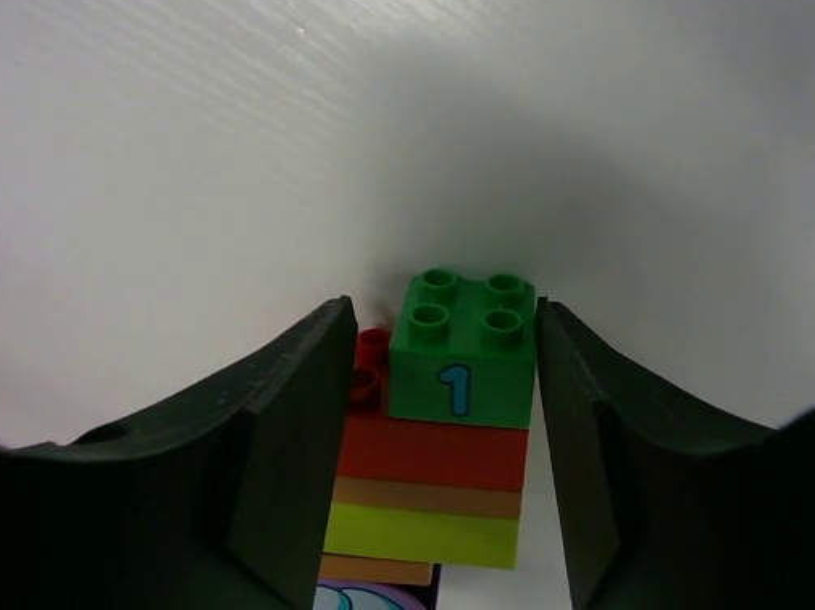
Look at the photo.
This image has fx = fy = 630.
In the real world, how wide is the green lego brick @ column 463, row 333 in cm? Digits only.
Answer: 3
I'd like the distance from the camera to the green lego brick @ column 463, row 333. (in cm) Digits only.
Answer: 14
